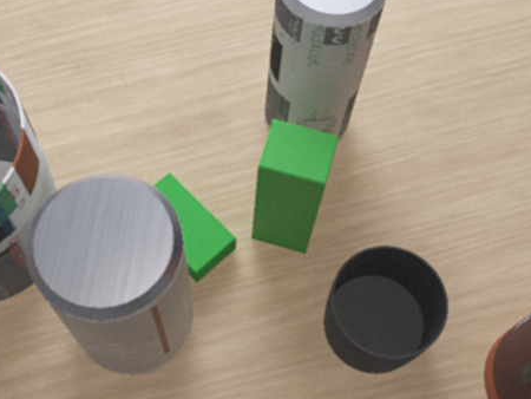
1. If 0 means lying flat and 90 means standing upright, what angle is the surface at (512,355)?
90°.
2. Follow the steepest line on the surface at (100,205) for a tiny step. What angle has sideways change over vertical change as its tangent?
90°.
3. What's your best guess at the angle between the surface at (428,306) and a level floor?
87°.
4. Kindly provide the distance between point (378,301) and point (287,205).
8.4 centimetres.
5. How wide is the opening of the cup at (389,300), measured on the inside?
5.7 centimetres.
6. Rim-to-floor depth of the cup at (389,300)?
4.1 centimetres.
